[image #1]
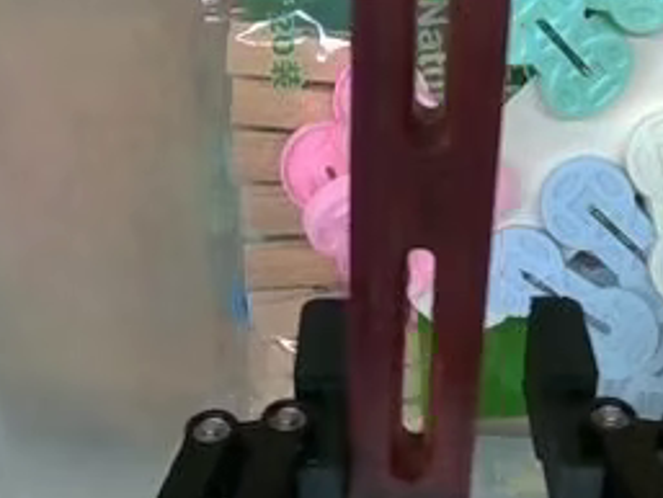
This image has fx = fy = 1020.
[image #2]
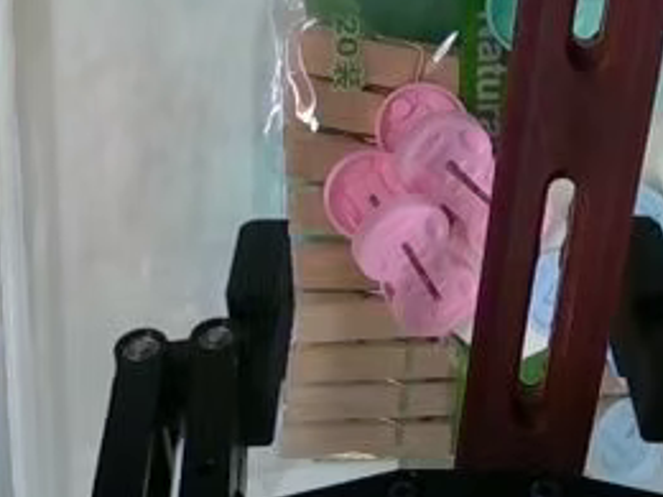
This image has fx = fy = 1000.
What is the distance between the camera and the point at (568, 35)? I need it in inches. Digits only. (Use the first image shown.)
9.4

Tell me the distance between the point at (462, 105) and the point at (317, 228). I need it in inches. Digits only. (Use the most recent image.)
2.0

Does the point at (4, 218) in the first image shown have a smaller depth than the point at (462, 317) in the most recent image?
Yes

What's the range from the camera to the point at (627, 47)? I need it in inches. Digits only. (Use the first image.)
9.6

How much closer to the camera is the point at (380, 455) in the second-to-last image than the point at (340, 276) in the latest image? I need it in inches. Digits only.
5.1

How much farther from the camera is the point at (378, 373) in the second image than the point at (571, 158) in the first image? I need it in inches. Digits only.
1.5

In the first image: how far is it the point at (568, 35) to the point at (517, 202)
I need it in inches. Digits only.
1.9

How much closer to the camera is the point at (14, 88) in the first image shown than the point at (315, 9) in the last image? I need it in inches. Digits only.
2.1

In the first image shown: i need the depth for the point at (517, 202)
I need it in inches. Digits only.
10.4

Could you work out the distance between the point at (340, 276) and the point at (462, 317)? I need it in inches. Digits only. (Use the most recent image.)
1.4

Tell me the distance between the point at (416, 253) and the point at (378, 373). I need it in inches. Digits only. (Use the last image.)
2.0

